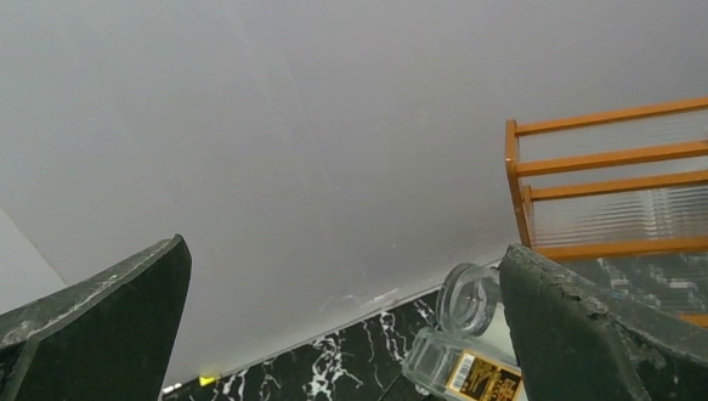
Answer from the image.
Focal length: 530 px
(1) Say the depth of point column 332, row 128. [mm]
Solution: ~747 millimeters.
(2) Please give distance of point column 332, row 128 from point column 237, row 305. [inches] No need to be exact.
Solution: ~13 inches.
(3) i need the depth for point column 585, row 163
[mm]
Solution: ~557 millimeters.
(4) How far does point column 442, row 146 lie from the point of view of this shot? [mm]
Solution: ~800 millimeters.
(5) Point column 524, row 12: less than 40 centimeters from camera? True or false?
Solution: False.
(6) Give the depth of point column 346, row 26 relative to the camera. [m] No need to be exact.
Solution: ~0.68 meters.
